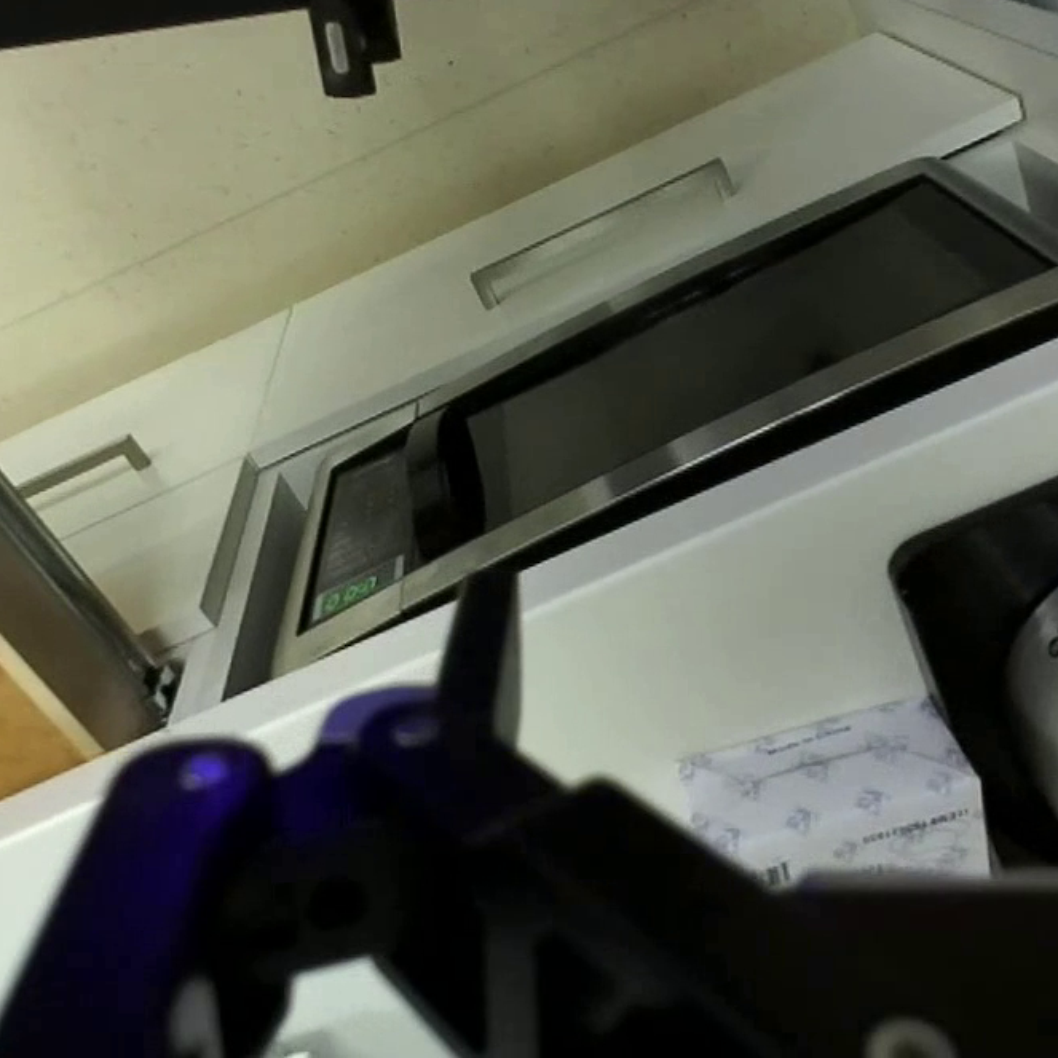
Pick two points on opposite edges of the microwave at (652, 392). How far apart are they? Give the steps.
Actual size ≈ 54.9 cm
Edge pixels: (296, 548), (1043, 223)
Size in pixels = √((1043 - 296)² + (548 - 223)²) = 815 px
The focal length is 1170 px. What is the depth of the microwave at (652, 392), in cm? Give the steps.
Distance = focal length · actual size / size in pixels = 1170 · 54.9 / 815 = 78.8 cm
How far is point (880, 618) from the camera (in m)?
0.604
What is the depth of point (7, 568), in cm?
67.8
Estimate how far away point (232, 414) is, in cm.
109.0
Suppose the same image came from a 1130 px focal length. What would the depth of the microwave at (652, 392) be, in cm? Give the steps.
Distance = focal length · actual size / size in pixels = 1130 · 54.9 / 815 = 76.1 cm
